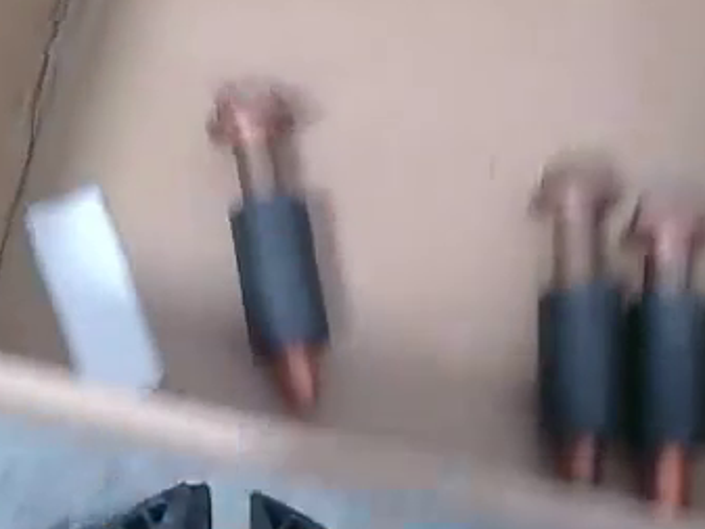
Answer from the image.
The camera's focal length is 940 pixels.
**Question:** Say the depth of the white slip at <93, 287>. A rough figure will do.
**Answer:** 217 mm.

**Question:** the depth at the spot at <76, 268>? A rough figure will do.
**Answer:** 218 mm.

**Question:** What's the distance from my viewpoint to the spot at <431, 90>? A rough figure will do.
**Answer:** 239 mm.

**Question:** is the spot at <379, 49> further away than 120 mm from cam
**Answer:** Yes.

**Question:** From the spot at <283, 396>, how far is the white slip at <93, 287>? A rough figure will do.
**Answer:** 51 mm.

